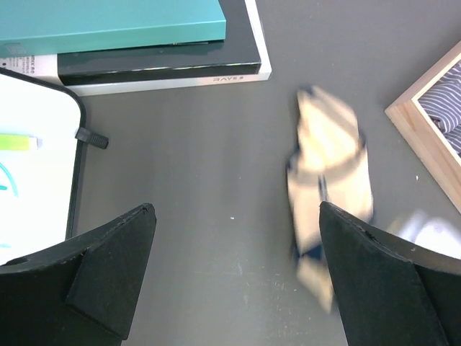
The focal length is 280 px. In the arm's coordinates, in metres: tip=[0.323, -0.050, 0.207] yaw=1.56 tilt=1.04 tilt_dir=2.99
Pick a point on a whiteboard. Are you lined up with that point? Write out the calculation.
Whiteboard: at (37, 194)
Spot straight below the gripper: (200, 214)
Gap right in the picture: about -0.157 m
Gap up in the picture: about 0.017 m
Picture right, in the arm's axes = (cos(yaw), sin(yaw)) = (cos(1.56), sin(1.56)) = (0.011, 1.000)
Picture up, in the arm's axes = (-sin(yaw), cos(yaw)) = (-1.000, 0.011)
Move = gap right * picture right + gap up * picture up = -0.157 * (0.011, 1.000) + 0.017 * (-1.000, 0.011) = (-0.019, -0.157) m
New position = tip + move = (0.323, -0.050) + (-0.019, -0.157) = (0.304, -0.207) m
Length of the move = sqrt((-0.019)^2 + (-0.157)^2) = 0.158 m
Lined up (within 0.02 m)? 0.158 >= 0.02, so no
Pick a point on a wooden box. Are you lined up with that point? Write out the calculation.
Wooden box: at (426, 140)
Spot straight below the gripper: (200, 214)
Gap right in the picture: about 0.300 m
Gap up in the picture: about 0.097 m
Picture right, in the arm's axes = (cos(yaw), sin(yaw)) = (cos(1.56), sin(1.56)) = (0.011, 1.000)
Picture up, in the arm's axes = (-sin(yaw), cos(yaw)) = (-1.000, 0.011)
Move = gap right * picture right + gap up * picture up = 0.300 * (0.011, 1.000) + 0.097 * (-1.000, 0.011) = (-0.094, 0.301) m
New position = tip + move = (0.323, -0.050) + (-0.094, 0.301) = (0.229, 0.251) m
Length of the move = sqrt((-0.094)^2 + 0.301^2) = 0.315 m
Lined up (within 0.02 m)? 0.315 >= 0.02, so no
